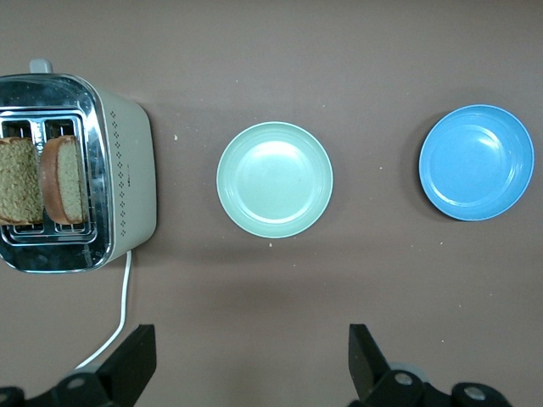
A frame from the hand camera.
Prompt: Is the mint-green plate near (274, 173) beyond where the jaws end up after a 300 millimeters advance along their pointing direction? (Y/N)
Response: Y

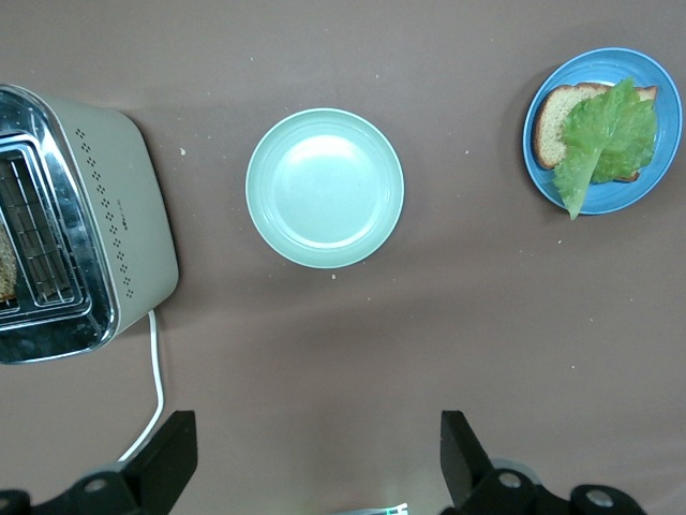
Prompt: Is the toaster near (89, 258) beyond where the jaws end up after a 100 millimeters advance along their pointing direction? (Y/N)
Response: Y

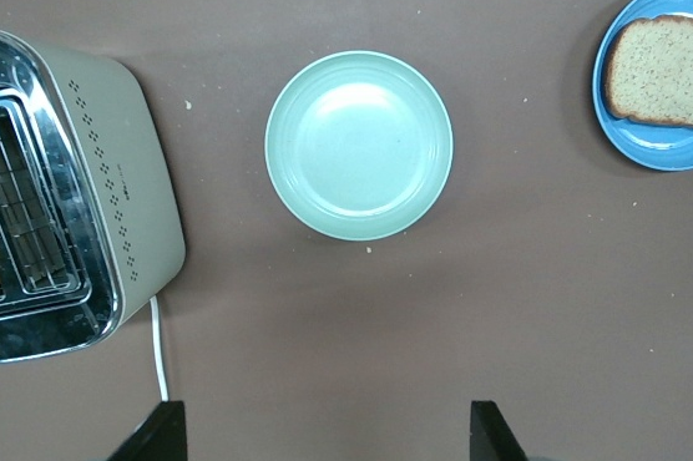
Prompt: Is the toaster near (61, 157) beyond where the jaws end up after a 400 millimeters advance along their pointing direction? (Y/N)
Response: N

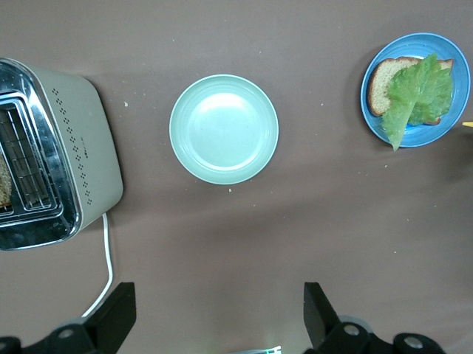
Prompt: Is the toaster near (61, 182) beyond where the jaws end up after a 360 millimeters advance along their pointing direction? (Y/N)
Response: N

